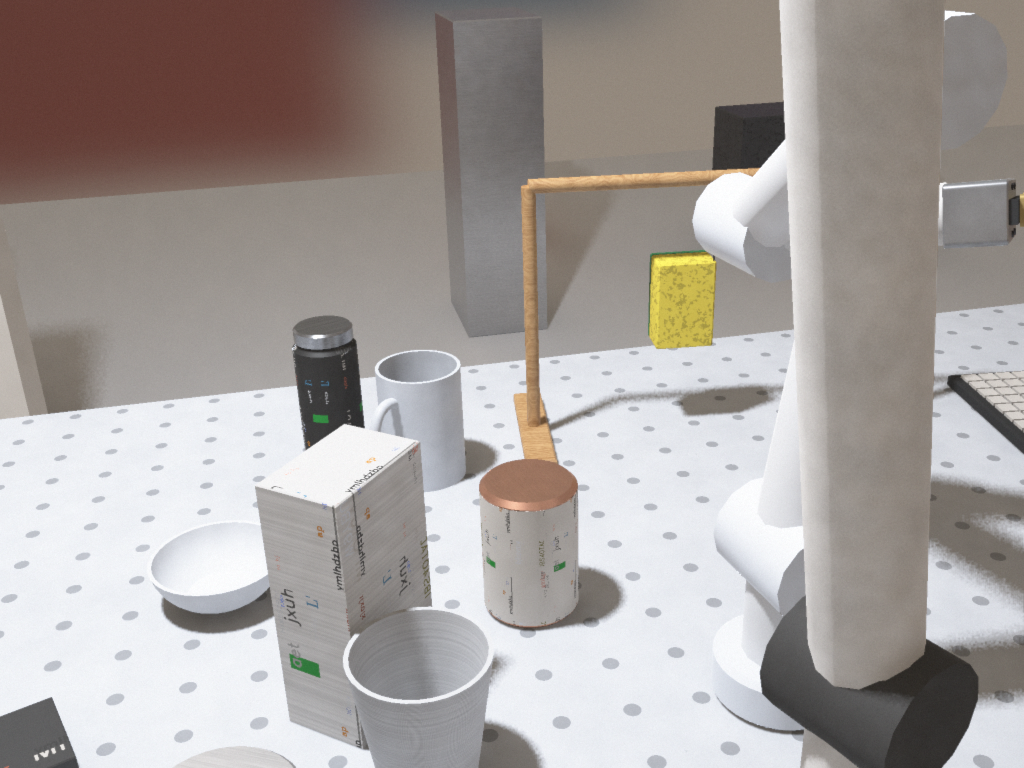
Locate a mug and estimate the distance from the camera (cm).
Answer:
(424, 411), 96.1 cm

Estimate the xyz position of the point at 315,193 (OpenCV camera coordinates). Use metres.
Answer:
(-0.906, -0.878, 4.880)

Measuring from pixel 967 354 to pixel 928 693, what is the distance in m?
0.894

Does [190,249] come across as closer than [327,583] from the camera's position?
No

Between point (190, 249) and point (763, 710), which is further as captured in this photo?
point (190, 249)

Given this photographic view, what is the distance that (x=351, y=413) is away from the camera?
1.003m

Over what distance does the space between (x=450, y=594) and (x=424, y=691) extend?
159 millimetres

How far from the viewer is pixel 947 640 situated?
0.775 meters

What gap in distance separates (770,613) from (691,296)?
43.1 cm

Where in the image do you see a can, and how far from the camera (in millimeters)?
(529, 542), 767 millimeters

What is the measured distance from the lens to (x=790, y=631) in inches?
19.41

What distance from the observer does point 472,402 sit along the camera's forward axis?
1.172 meters

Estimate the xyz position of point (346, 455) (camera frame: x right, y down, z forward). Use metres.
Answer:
(-0.105, 0.045, 0.673)

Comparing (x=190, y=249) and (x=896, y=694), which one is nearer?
(x=896, y=694)

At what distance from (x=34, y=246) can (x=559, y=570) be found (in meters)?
4.007

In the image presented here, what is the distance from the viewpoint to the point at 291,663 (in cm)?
69.3

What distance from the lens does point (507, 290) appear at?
3.151 metres

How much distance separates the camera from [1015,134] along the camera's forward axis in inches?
220.42

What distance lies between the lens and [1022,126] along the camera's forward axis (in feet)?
18.968
